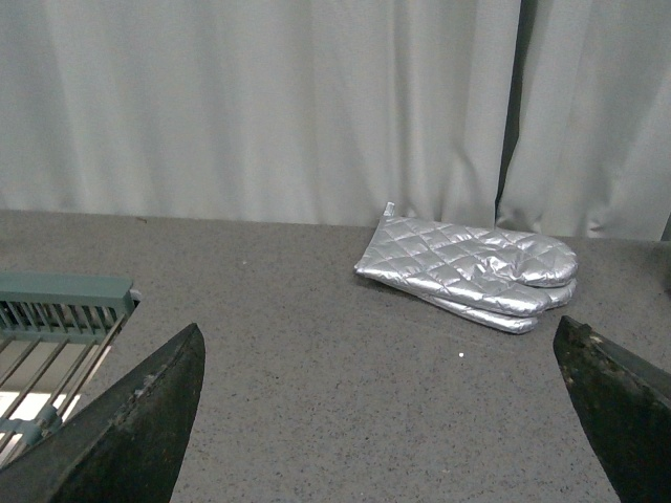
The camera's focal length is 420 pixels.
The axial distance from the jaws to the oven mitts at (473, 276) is 0.338 metres.
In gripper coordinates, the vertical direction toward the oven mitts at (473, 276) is down.
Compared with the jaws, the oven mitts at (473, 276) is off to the right.
